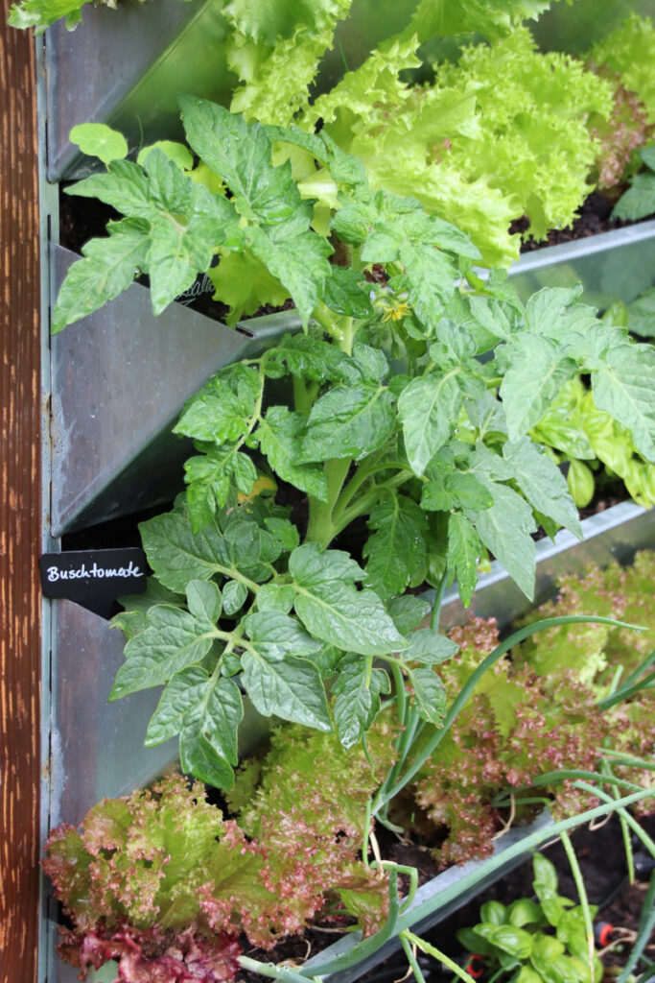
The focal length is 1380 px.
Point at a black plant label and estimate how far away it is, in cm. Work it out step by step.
Pixel: (93, 576)
Edges: (41, 578), (146, 573)
Size in pixels = √((146 − 41)² + (578 − 573)²) = 105 px
True size ≈ 6.9 cm
Depth = focal length × true size ÷ size in pixels = 1380 × 6.9 ÷ 105 = 90.7 cm
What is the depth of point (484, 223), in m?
0.920
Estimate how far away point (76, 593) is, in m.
0.914
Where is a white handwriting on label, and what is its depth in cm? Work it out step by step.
Pixel: (93, 572)
Edges: (48, 574), (140, 570)
Size in pixels = √((140 − 48)² + (574 − 570)²) = 92 px
True size ≈ 6.2 cm
Depth = focal length × true size ÷ size in pixels = 1380 × 6.2 ÷ 92 = 93.0 cm
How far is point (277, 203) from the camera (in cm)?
77.5
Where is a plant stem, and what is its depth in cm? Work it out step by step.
Pixel: (476, 682)
Edges: (373, 803), (585, 614)
Size in pixels = √((585 − 373)² + (803 − 614)²) = 284 px
True size ≈ 19.2 cm
Depth = focal length × true size ÷ size in pixels = 1380 × 19.2 ÷ 284 = 93.3 cm
